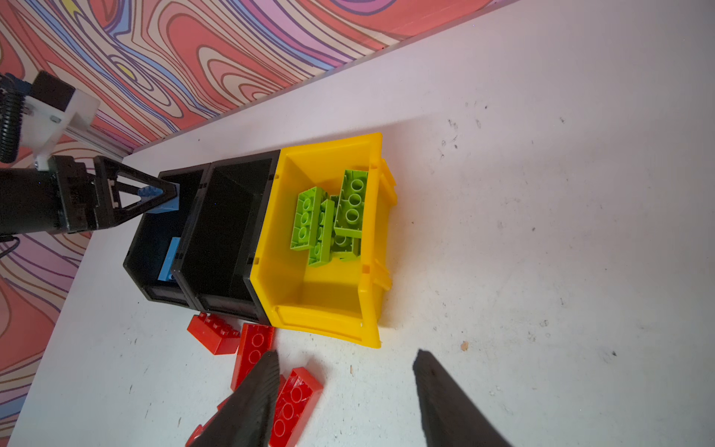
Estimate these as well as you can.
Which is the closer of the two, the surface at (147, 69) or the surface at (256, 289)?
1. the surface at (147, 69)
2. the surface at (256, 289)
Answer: 2. the surface at (256, 289)
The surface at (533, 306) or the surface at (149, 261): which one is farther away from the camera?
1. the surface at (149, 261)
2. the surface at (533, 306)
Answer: 1. the surface at (149, 261)
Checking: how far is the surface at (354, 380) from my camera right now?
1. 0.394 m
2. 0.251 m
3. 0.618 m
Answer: 2. 0.251 m
